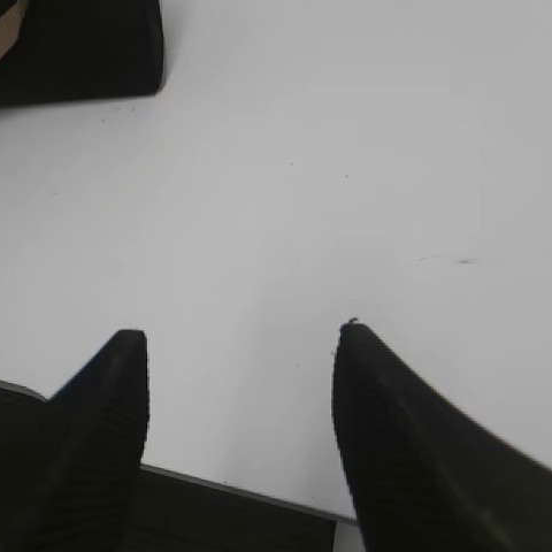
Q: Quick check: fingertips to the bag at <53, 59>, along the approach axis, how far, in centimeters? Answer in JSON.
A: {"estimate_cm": 28.1}
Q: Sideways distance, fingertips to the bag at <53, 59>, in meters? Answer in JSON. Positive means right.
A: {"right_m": -0.115}
